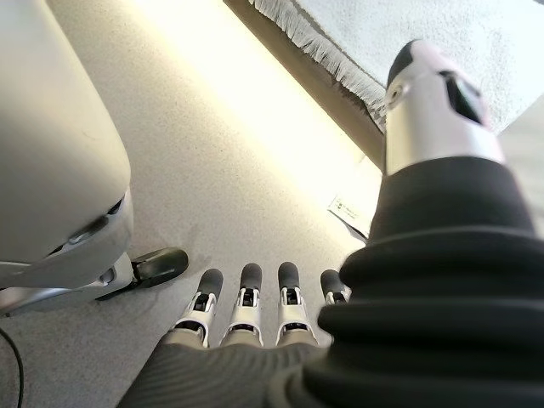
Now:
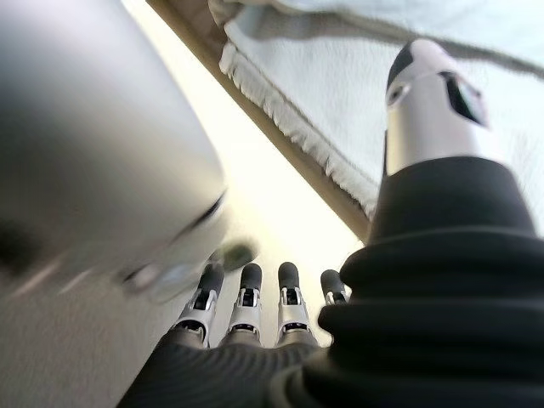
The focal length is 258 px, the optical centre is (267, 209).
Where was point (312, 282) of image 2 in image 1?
[321, 193]
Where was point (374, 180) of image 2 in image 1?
[379, 79]
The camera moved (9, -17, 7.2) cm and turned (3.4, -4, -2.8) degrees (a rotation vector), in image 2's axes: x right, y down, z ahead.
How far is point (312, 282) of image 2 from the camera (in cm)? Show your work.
In image 1: (321, 193)
Lens distortion: small
Without the rotation = (321, 193) rotated by (-3.4, 4, 2.8) degrees = (340, 211)
Disparity in y = 211 - 282 = -71 px
Pixels from centre = 211 - 209 = 2 px
Depth = (focal length * move down - pixels from centre * move ahead) / disparity = (258 * (-17) - 2 * 7.2) / (-71) = (-4386 - 14.4) / (-71) = -4400.4 / (-71) = 62.0 cm
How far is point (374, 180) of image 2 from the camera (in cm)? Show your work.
In image 1: (379, 79)
Lens distortion: small
Without the rotation = (379, 79) rotated by (-3.4, 4, 2.8) degrees = (404, 100)
Disparity in y = 100 - 180 = -80 px
Pixels from centre = 100 - 209 = -109 px
Depth = (focal length * move down - pixels from centre * move ahead) / disparity = (258 * (-17) - (-109) * 7.2) / (-80) = (-4386 - (-784.8)) / (-80) = -3601.2 / (-80) = 45.0 cm
